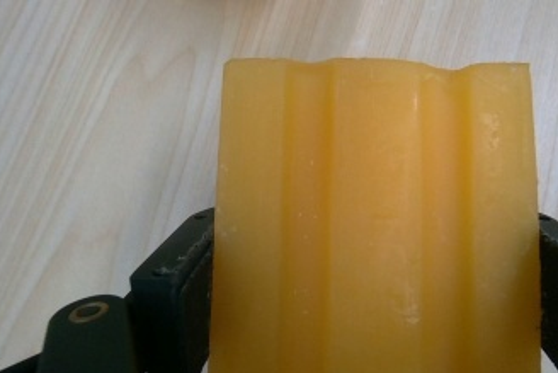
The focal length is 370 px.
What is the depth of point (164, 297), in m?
0.064
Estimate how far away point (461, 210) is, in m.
0.074
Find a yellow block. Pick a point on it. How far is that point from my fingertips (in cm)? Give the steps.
Where the fingertips would meet: at (365, 229), depth ≈ 11.4 cm
Yellow block: at (376, 312), depth ≈ 7.1 cm
Ahead = object depth - fingertip depth = 7.1 - 11.4 = -4.3 cm
Right of the fingertips ≈ -0.1 cm
Down from the fingertips ≈ 1.3 cm
Distance = sqrt(ahead^2 + right^2 + down^2) = sqrt((-4.3)^2 + (-0.1)^2 + 1.3^2) = 4.5 cm
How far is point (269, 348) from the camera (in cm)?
7.3
